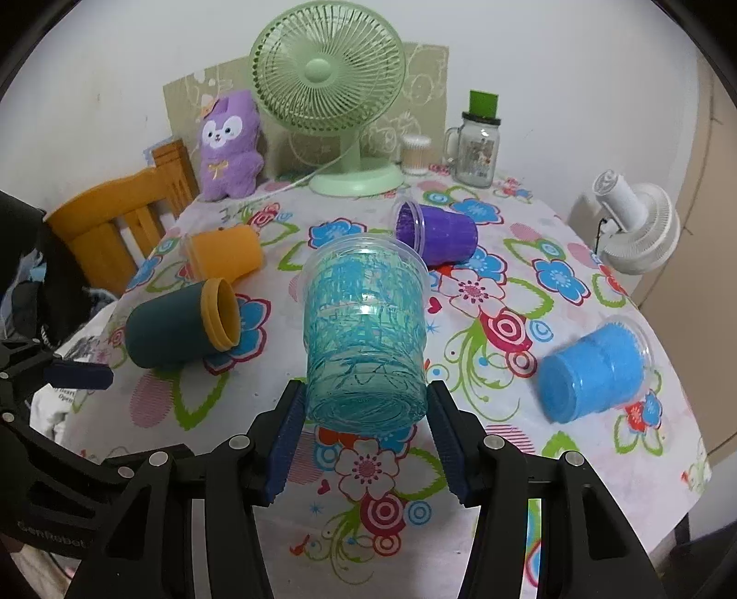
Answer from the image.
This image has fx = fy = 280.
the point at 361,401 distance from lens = 10.0cm
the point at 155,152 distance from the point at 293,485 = 66.3cm
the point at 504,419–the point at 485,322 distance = 9.6cm
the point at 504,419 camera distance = 18.3cm
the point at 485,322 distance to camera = 24.7cm
